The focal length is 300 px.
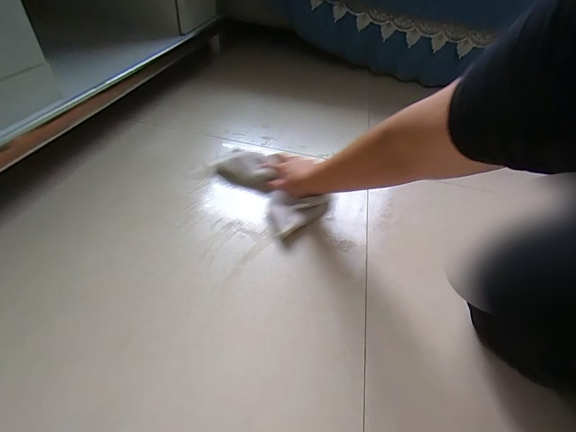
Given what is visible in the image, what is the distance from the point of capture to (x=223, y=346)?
1.272ft

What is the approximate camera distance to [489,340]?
1.371ft

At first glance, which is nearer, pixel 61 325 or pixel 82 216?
pixel 61 325

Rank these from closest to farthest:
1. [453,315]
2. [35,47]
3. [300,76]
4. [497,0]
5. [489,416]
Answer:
[489,416] < [453,315] < [35,47] < [497,0] < [300,76]

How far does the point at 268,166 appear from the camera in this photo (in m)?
0.617

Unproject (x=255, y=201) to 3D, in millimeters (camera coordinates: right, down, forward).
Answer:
(-62, -27, 580)

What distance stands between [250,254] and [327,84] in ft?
2.990

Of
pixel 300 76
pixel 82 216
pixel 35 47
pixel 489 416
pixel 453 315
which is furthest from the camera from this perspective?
pixel 300 76

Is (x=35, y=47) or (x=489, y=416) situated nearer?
(x=489, y=416)

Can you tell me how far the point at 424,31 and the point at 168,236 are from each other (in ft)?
3.579

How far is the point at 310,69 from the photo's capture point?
1254mm

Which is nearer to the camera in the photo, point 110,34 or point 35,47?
point 35,47

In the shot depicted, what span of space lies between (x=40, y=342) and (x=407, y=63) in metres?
1.258

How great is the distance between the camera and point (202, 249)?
1.606 feet

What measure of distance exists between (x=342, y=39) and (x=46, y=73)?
0.998m

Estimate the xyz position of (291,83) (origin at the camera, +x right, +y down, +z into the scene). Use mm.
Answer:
(13, -565, 1291)

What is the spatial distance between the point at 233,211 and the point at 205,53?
2.478ft

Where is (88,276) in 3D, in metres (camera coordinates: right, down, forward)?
(-0.301, 0.091, 0.458)

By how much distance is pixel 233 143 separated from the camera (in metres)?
1.162

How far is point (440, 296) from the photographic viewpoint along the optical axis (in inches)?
18.14

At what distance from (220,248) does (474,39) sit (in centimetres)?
109.7

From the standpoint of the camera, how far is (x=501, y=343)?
41.2 cm

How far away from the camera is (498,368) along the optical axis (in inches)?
15.60
